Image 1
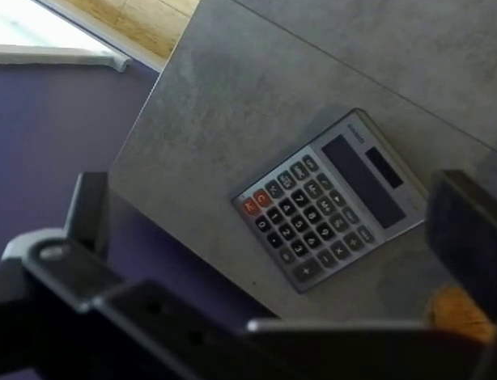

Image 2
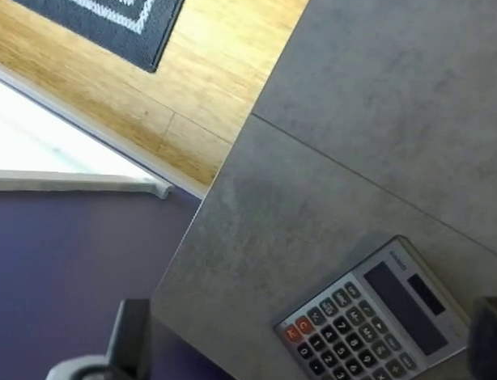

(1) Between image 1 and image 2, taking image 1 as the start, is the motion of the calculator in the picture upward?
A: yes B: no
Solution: B
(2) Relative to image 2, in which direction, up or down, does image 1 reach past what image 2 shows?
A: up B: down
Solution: B
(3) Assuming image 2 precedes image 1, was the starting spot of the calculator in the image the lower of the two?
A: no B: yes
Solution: B
